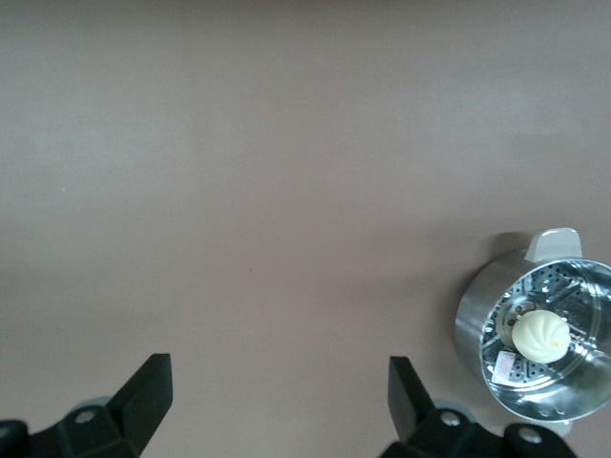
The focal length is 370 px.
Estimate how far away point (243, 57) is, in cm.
49.2
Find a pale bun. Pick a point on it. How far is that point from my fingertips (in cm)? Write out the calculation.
Where the fingertips would meet: pixel (283, 364), depth ≈ 16.4 cm
Pale bun: pixel (541, 337), depth ≈ 54.3 cm
Forward = object depth - fingertip depth = 54.3 - 16.4 = 37.9 cm
Right of the fingertips ≈ 35.7 cm
Down from the fingertips ≈ 9.9 cm
Straight-line distance = √(forward² + right² + down²) = √(37.9² + 35.7² + 9.9²) = 53.0 cm
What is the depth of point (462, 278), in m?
0.564
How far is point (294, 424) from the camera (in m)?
0.580
